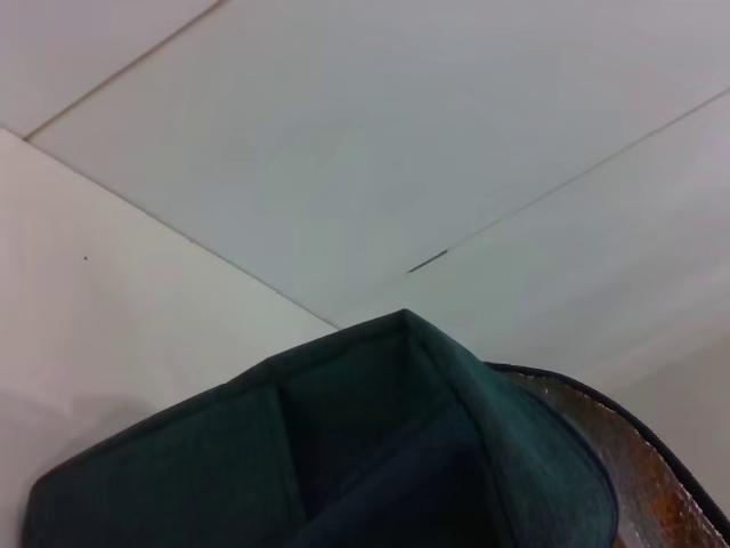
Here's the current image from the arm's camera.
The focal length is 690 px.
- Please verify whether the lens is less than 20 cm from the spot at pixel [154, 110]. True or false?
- False.
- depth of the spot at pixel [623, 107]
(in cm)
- 57.2 cm.
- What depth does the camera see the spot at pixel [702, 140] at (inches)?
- 26.4 in.
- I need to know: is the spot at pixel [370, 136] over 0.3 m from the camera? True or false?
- True.
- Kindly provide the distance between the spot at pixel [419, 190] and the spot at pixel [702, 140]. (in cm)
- 30.3 cm.
